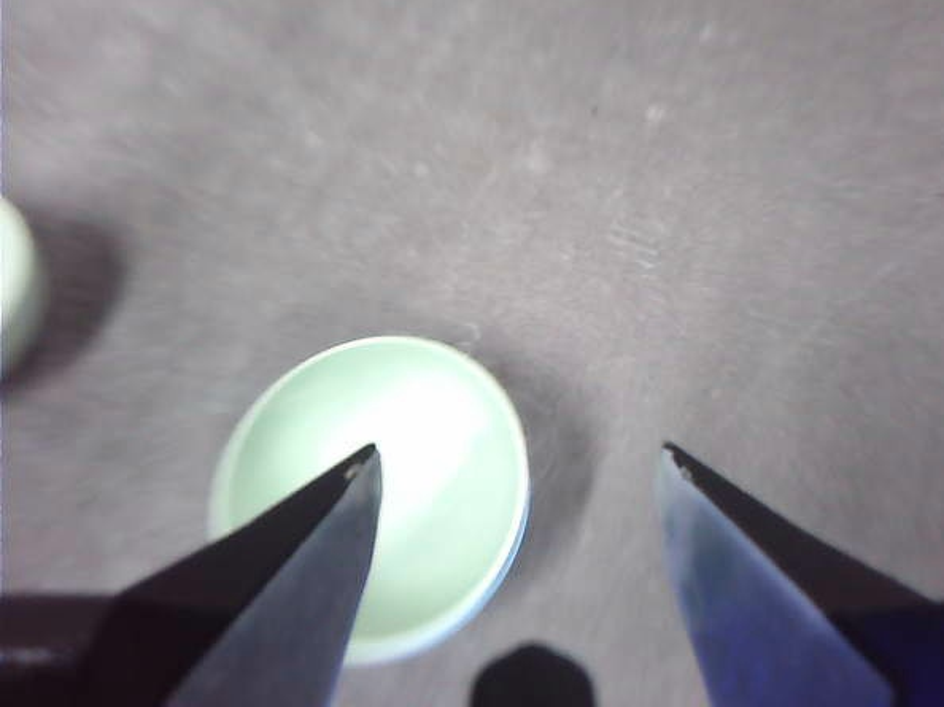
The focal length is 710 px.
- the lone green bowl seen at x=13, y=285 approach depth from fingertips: 0.241 m
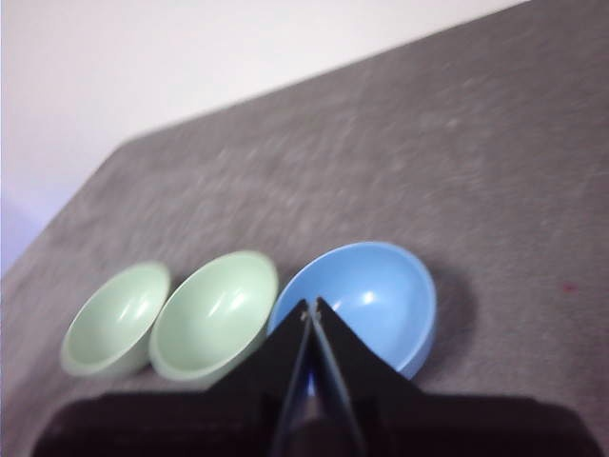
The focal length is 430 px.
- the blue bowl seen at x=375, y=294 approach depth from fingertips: 0.215 m
